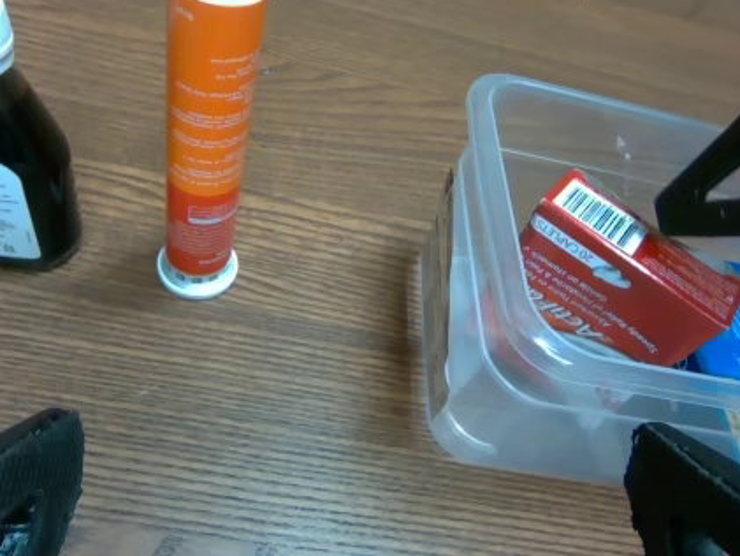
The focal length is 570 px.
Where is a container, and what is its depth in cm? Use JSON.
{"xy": [540, 403], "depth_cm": 16.8}
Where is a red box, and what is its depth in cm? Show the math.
Location: (626, 292)
Edges: (528, 223), (704, 342)
Span in pixels = √((704 − 528)² + (342 − 223)²) = 212 px
Real span ≈ 6.9 cm
Depth = focal length × real span ÷ span in pixels = 570 × 6.9 ÷ 212 = 18.6 cm
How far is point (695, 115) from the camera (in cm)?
46.0
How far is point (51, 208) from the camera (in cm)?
21.0
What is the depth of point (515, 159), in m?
0.244
